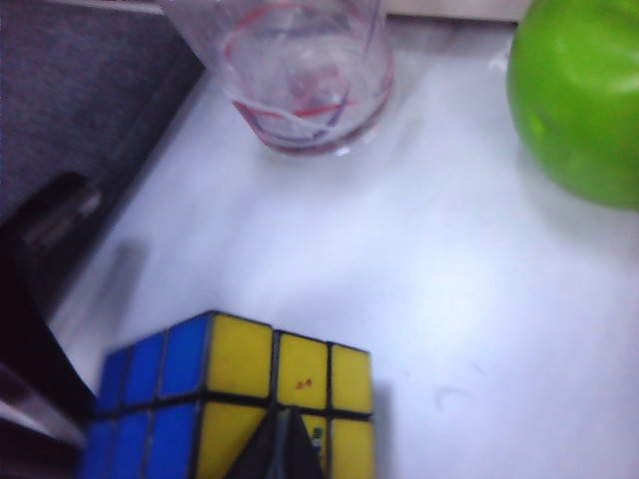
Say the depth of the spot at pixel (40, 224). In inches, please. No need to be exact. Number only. 6
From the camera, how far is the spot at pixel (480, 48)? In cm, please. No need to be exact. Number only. 21
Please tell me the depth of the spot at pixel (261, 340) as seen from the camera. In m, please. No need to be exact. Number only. 0.12
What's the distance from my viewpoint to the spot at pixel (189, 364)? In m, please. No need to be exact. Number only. 0.11
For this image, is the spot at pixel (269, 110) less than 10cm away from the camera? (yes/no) No
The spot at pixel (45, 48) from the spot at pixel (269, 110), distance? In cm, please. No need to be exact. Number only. 19
